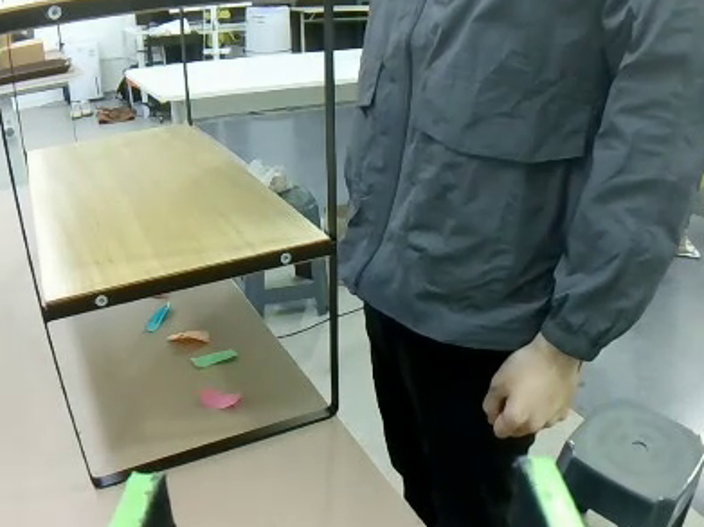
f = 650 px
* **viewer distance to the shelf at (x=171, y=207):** 0.513m
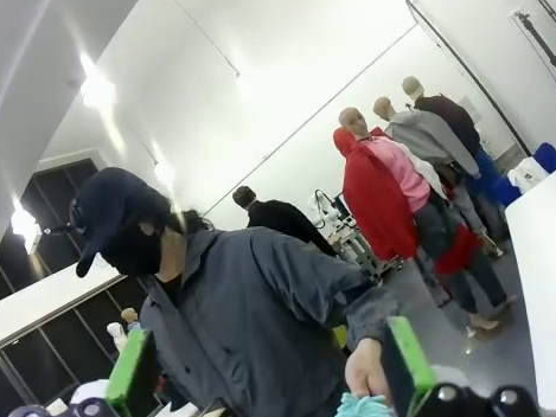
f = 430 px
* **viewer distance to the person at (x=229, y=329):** 0.810m
